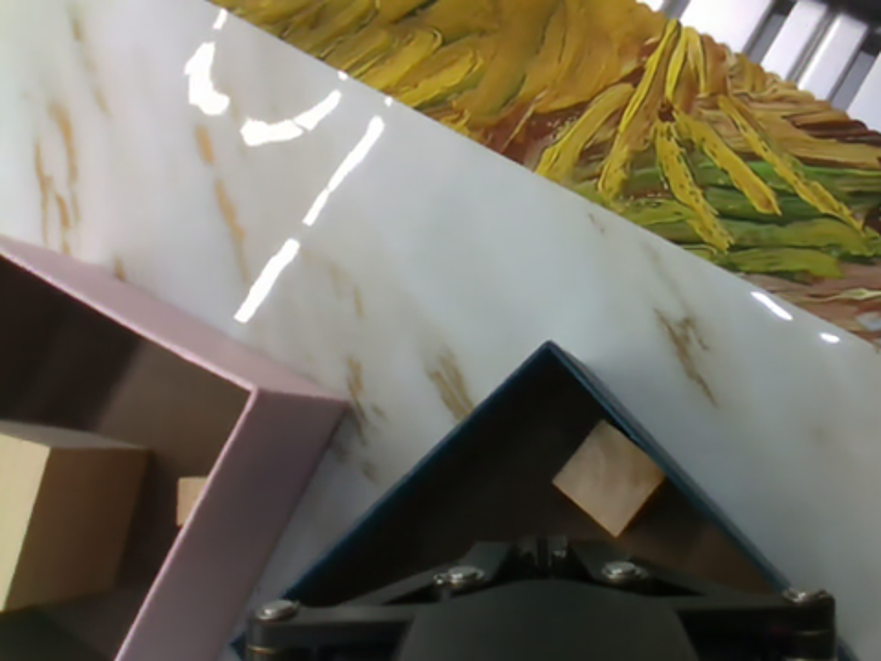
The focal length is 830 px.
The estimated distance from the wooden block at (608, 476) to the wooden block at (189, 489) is 17 centimetres.
